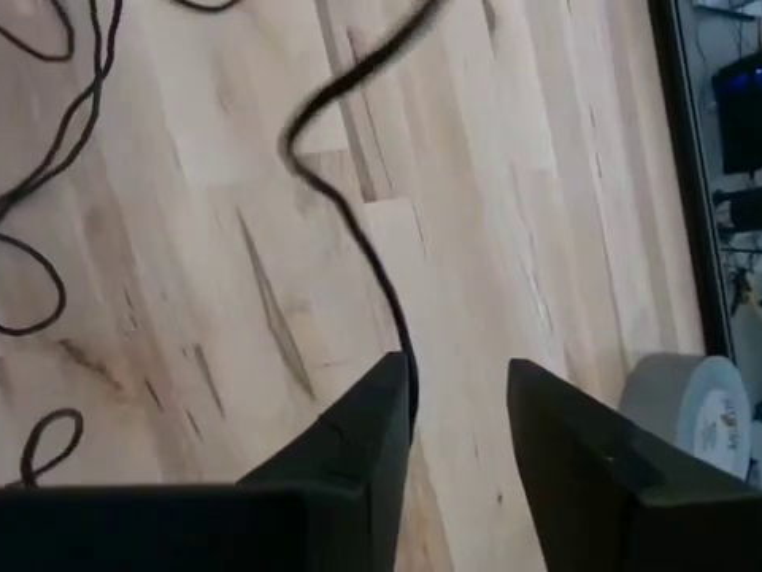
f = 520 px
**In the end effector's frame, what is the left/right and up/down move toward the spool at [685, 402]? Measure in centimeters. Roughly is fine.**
right by 20, down by 17

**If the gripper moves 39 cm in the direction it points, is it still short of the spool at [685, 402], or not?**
No

